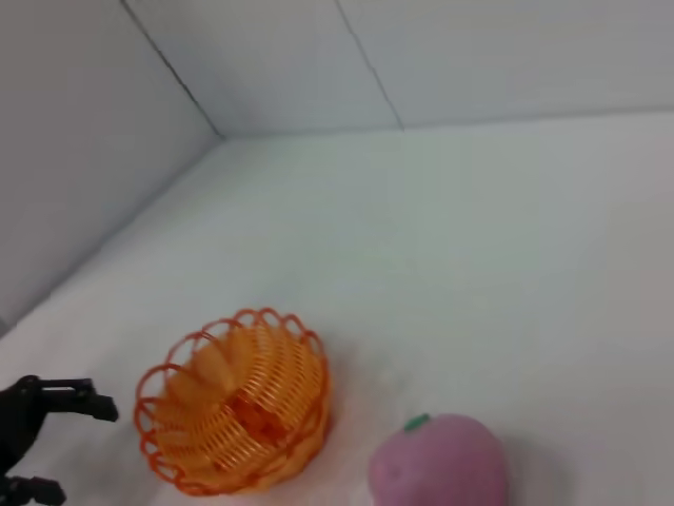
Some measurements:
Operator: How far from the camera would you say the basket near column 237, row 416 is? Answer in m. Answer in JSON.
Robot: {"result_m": 0.430}
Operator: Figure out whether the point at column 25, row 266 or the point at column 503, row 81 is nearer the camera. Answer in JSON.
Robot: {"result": "point at column 503, row 81"}
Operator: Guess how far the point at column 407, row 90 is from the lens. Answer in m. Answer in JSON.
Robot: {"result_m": 0.618}
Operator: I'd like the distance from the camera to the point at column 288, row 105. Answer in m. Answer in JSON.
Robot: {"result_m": 0.785}
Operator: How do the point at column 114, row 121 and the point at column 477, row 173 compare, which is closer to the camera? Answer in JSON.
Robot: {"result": "point at column 477, row 173"}
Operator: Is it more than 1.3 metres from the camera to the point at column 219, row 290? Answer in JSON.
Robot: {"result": false}
